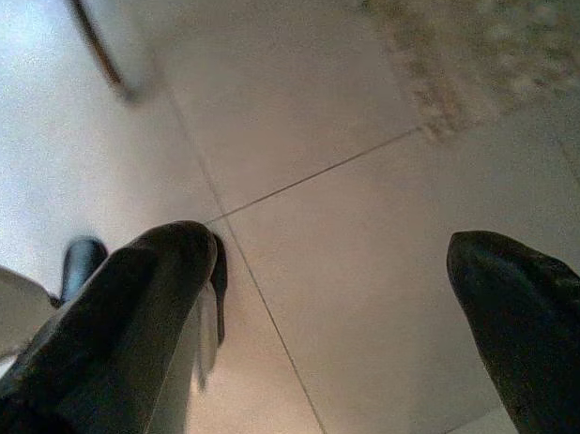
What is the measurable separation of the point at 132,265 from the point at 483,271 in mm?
74

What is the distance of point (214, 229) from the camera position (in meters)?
0.627

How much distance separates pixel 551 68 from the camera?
0.660m

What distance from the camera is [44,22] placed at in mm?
604

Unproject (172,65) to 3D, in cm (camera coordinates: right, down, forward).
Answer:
(-19.5, -25.2, 61.7)

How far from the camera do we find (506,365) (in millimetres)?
78

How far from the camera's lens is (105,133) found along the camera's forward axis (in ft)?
2.026

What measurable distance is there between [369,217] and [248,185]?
0.210 metres

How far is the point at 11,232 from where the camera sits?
61.7 centimetres

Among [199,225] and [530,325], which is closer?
[530,325]

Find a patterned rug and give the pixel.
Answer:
(477,52)

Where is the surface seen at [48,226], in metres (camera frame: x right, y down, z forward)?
(-0.401, 0.015, 0.619)

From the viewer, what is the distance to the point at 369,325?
0.639 metres

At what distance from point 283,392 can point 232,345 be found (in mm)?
120

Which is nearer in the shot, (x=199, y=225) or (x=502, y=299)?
(x=502, y=299)

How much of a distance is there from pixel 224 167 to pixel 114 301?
0.579m

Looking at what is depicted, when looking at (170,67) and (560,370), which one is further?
(170,67)

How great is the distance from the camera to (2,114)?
24.06 inches
